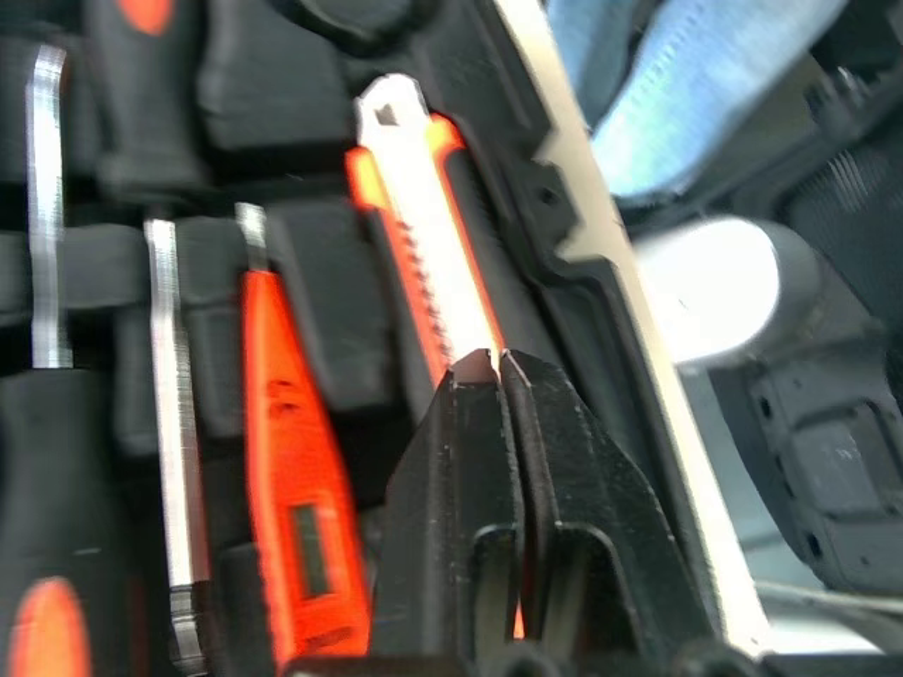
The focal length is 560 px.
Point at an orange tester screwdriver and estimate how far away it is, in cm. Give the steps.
Position in the image: (281, 452)
Edges: (245, 440), (330, 425)
Span in pixels = sqrt((330 - 245)**2 + (440 - 425)**2) = 86 px
Real span ~ 1.7 cm
Distance = focal length * real span / span in pixels = 560 * 1.7 / 86 = 11.1 cm
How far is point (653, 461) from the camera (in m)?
0.119
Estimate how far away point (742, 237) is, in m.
0.328
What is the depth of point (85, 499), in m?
0.101
